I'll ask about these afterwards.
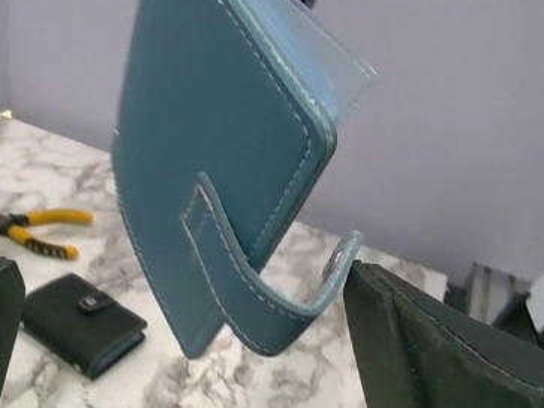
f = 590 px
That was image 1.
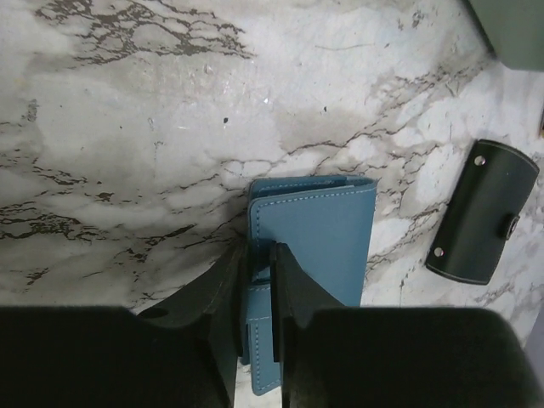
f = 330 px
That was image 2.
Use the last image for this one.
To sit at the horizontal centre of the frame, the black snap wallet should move left.
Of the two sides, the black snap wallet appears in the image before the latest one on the left.
